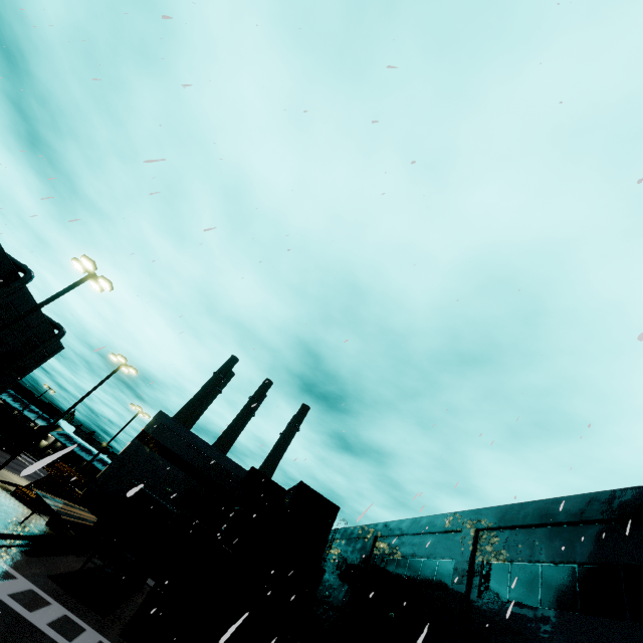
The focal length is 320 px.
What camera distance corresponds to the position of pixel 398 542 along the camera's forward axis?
21.6 meters

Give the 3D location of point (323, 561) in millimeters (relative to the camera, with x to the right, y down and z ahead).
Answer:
(143, 22709, 30469)

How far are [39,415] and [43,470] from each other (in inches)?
779

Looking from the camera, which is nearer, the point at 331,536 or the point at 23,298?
the point at 331,536

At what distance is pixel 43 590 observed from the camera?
36.4 feet

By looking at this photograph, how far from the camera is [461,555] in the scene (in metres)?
15.7

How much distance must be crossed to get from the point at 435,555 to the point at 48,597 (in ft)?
56.5

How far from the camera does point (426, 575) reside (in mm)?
17516

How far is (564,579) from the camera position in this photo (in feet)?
37.0

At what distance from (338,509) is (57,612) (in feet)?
37.5

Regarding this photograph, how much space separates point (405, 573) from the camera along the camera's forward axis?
19.2 metres

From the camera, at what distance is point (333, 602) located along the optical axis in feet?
80.8

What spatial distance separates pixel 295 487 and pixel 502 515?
10.1m

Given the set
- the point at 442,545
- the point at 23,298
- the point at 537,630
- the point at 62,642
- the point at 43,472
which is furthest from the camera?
the point at 43,472

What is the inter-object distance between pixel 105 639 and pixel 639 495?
18181mm

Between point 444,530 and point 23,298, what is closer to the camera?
point 444,530

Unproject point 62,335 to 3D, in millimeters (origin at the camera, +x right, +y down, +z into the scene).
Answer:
(-40863, 2142, 50781)

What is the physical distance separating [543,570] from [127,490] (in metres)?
17.5

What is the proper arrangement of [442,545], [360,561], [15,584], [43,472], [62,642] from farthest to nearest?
[43,472] > [360,561] > [442,545] > [15,584] > [62,642]

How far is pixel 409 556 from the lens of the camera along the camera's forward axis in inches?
772

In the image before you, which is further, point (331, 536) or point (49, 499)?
point (331, 536)

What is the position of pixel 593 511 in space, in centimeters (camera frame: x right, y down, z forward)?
(964, 675, 1141)

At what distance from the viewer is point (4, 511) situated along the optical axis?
1549 cm
